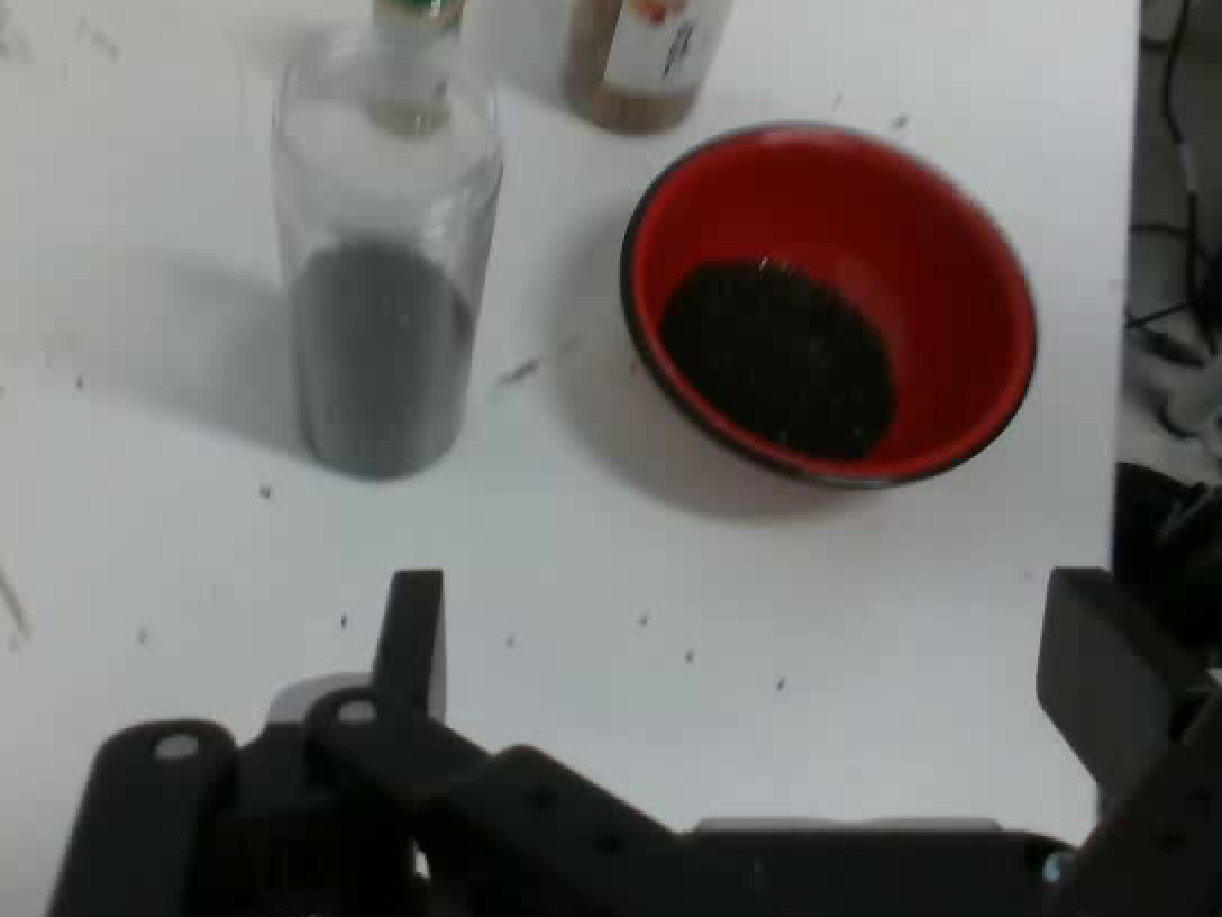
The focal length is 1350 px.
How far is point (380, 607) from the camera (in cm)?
48.2
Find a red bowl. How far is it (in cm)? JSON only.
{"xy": [827, 201], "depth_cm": 53.9}
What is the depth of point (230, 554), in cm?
48.4
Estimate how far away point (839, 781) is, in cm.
47.5
